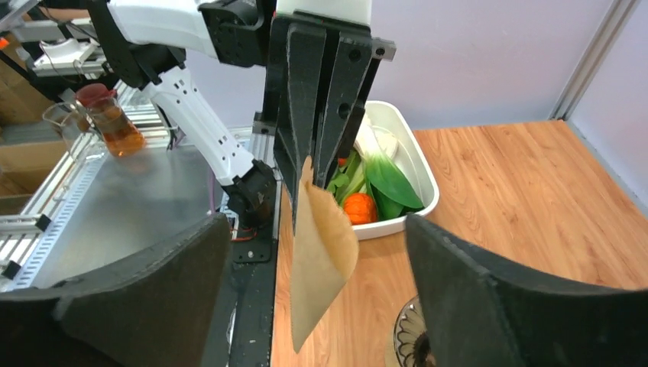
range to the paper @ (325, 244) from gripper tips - 0.014 metres
